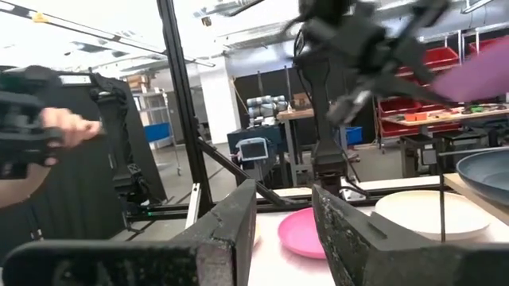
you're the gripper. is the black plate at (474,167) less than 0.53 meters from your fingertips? Yes
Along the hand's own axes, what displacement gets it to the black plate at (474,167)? Right: 0.269 meters, down: 0.087 meters, forward: 0.201 meters
